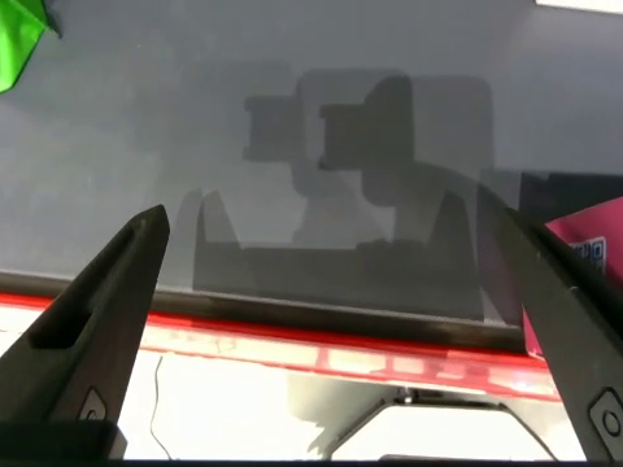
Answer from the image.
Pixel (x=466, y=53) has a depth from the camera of 6 inches.
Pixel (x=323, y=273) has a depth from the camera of 6 inches.
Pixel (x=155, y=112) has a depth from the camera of 7 inches.
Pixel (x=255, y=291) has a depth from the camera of 6 inches.
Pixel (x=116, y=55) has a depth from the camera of 7 inches.
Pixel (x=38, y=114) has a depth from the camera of 7 inches.
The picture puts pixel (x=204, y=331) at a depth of 6 inches.
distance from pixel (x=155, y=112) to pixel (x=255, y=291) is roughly 3 inches
